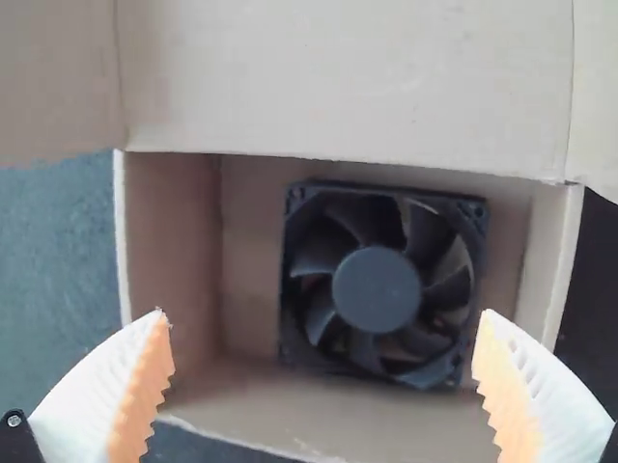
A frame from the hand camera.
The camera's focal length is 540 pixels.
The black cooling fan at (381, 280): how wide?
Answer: Somewhere near 9.1 cm.
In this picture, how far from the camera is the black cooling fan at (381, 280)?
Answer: Maybe 23.9 cm.
